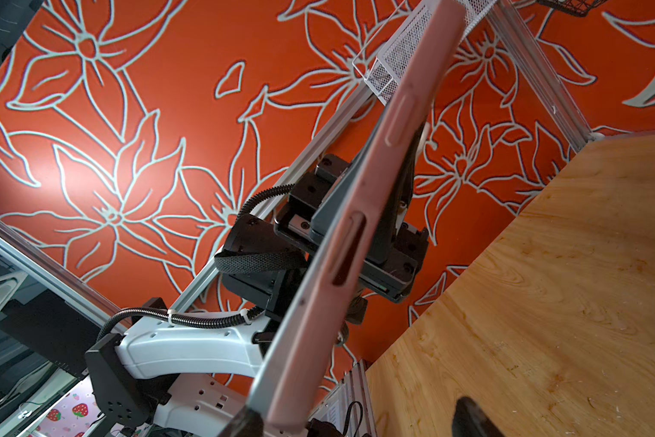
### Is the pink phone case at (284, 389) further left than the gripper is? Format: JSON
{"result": true}

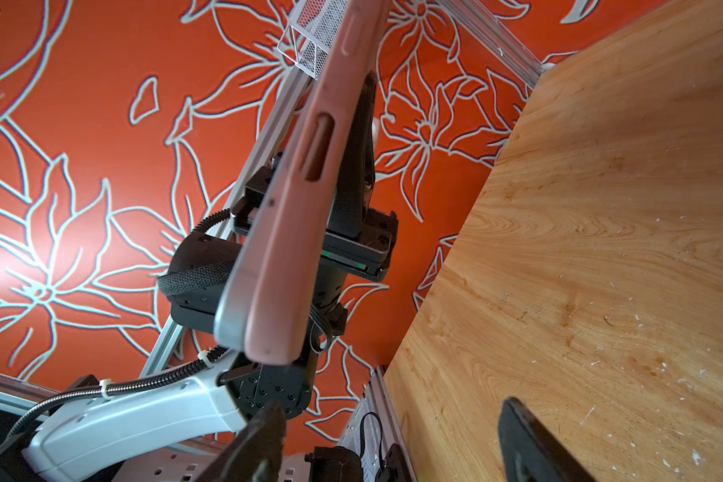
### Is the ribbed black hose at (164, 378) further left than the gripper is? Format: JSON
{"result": true}

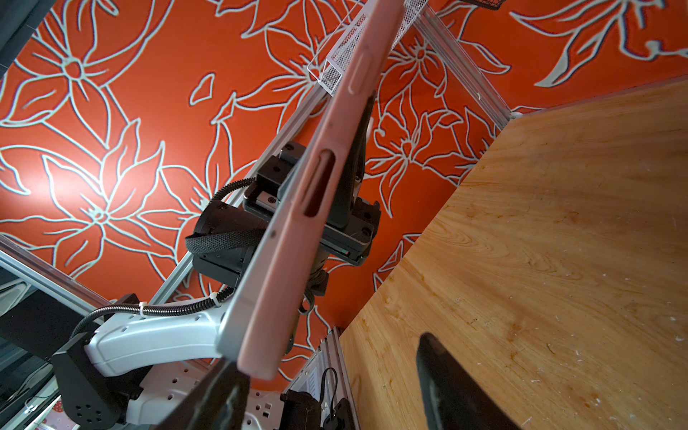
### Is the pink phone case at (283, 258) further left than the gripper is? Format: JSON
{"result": true}

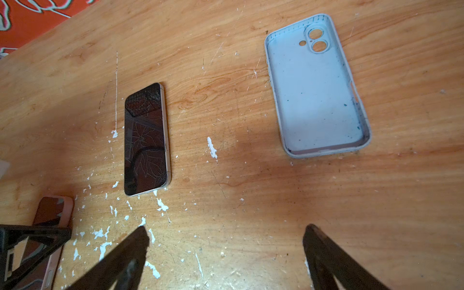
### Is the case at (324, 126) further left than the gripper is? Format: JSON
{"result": false}

